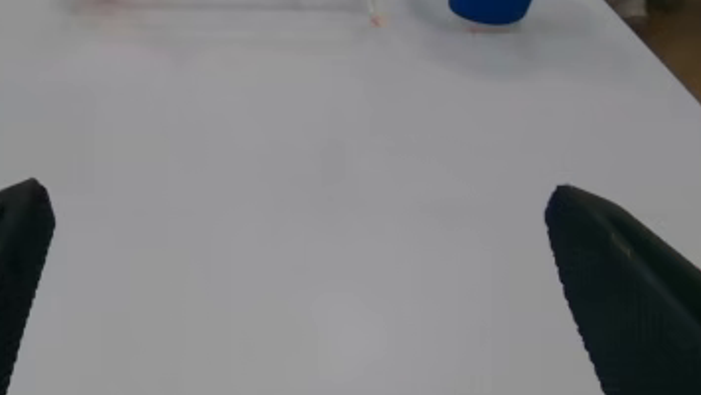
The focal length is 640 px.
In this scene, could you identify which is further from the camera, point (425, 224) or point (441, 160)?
point (441, 160)

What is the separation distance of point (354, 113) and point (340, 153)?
1.68 inches

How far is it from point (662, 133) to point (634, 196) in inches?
2.87

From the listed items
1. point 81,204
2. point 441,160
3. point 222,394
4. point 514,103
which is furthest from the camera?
point 514,103

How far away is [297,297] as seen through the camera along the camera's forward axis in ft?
0.956

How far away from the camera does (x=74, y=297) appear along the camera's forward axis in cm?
27.4

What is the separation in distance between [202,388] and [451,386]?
0.333 ft

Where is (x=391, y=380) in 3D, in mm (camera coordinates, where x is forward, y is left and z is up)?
(265, -16, -75)

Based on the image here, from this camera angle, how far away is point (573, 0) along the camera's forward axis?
1.859 ft

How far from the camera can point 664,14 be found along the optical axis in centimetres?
239.7

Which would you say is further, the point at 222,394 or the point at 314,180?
the point at 314,180

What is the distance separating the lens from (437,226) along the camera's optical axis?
1.113 ft

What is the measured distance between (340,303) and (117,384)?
10.4 centimetres

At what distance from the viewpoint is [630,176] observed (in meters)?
0.389

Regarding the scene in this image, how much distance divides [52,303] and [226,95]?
190 mm

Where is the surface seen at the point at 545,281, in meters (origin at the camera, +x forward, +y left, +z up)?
(0.318, -0.091, -0.040)

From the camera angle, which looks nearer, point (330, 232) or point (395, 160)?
point (330, 232)

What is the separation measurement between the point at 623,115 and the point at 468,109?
3.83 inches

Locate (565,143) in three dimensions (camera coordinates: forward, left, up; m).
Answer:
(0.407, -0.126, 0.032)

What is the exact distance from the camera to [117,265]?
0.958ft

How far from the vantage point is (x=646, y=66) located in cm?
49.1

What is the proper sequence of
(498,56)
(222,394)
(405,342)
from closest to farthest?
(222,394) < (405,342) < (498,56)

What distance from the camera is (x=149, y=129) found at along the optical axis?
1.233 ft
